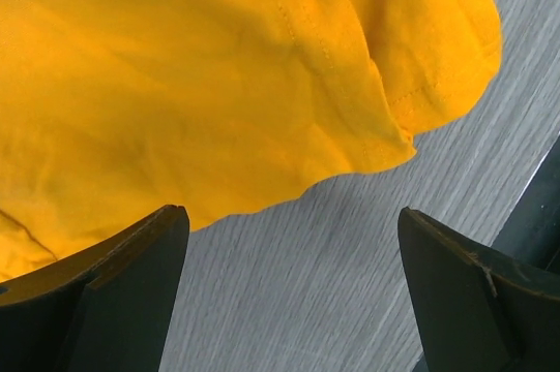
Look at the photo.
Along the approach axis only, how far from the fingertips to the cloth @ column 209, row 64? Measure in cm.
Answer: 3.4
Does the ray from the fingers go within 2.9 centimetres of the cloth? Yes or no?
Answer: No
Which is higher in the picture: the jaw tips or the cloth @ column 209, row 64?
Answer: The cloth @ column 209, row 64
